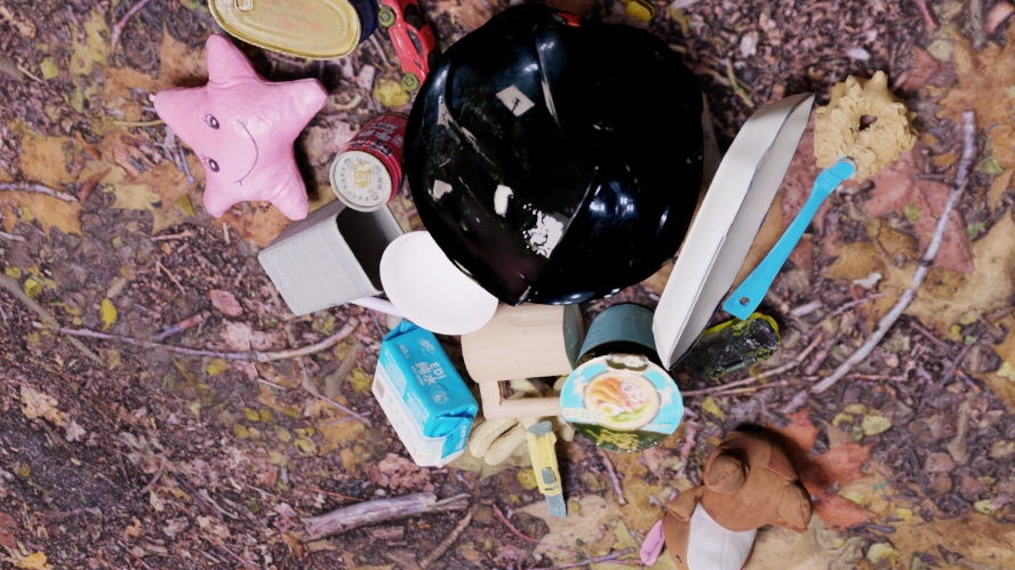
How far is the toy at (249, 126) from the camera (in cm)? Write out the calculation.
Edge pixels: (217, 34), (217, 217)
True size: about 17.9 cm
Apparent size = 217 - 34 = 183 px
Focal length: about 1050 px
Depth = focal length * true size / apparent size = 1050 * 17.9 / 183 = 102.7 cm
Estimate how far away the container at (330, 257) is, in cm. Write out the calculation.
Edge pixels: (277, 290), (398, 223)
True size: about 13.9 cm
Apparent size = sqrt((398 - 277)^2 + (290 - 223)^2) = 138 px
Depth = focal length * true size / apparent size = 1050 * 13.9 / 138 = 105.8 cm
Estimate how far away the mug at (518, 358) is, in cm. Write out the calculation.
Edge pixels: (459, 338), (582, 338)
True size: about 12.2 cm
Apparent size = 582 - 459 = 123 px
Depth = focal length * true size / apparent size = 1050 * 12.2 / 123 = 104.1 cm
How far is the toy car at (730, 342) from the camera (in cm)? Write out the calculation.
Edge pixels: (682, 365), (778, 326)
True size: about 10.1 cm
Apparent size = sqrt((778 - 682)^2 + (365 - 326)^2) = 104 px
Depth = focal length * true size / apparent size = 1050 * 10.1 / 104 = 102.0 cm
